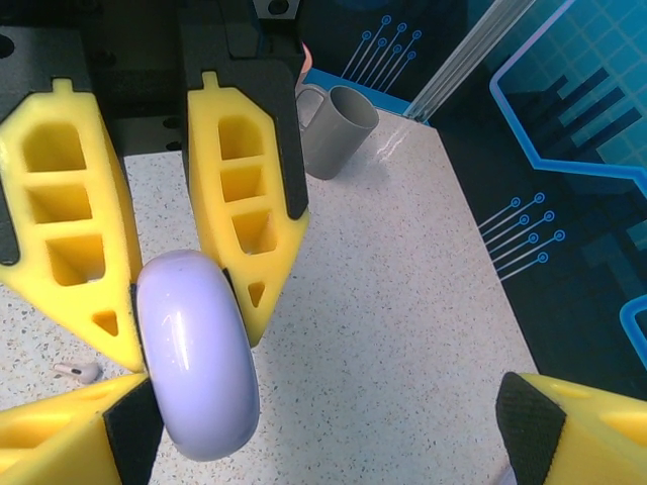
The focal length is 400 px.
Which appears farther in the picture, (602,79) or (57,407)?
(602,79)

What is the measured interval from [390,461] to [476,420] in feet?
0.50

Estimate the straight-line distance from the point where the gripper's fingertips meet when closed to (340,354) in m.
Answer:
0.38

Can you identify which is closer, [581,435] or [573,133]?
[581,435]

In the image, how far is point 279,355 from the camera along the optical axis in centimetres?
42.6

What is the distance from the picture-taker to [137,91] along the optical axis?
0.372 feet

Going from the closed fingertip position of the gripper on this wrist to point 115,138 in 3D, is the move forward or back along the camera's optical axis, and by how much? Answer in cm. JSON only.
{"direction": "forward", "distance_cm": 3.8}

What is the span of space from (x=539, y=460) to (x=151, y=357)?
80 mm

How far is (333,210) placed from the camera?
0.58 metres

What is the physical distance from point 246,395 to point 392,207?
23.47 inches

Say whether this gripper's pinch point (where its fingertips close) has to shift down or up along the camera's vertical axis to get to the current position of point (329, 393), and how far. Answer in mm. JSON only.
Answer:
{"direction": "down", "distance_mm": 126}

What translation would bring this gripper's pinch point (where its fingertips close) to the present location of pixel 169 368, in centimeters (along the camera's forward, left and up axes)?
(-1.6, 3.2, 1.1)

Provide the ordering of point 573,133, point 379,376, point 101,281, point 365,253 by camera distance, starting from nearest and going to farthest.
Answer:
point 101,281, point 379,376, point 365,253, point 573,133

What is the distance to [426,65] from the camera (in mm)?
823

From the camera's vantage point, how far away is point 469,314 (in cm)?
60.9

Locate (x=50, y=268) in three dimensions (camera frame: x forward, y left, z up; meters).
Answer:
(0.082, 0.057, -0.005)

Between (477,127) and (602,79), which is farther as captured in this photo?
(477,127)

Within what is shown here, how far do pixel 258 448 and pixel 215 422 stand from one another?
330mm

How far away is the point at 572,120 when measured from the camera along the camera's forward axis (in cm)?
62.2

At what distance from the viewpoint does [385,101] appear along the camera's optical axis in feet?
2.84

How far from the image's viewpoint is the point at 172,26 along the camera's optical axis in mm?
99

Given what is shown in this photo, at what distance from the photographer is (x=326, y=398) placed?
16.74 inches

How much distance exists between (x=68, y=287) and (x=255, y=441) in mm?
335

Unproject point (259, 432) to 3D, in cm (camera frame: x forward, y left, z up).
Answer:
(37.5, 6.3, -17.8)

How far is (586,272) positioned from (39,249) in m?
0.67

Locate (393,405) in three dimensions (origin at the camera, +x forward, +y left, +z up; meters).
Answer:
(0.461, -0.080, -0.186)

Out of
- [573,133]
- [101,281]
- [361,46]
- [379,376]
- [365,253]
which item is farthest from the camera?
[361,46]
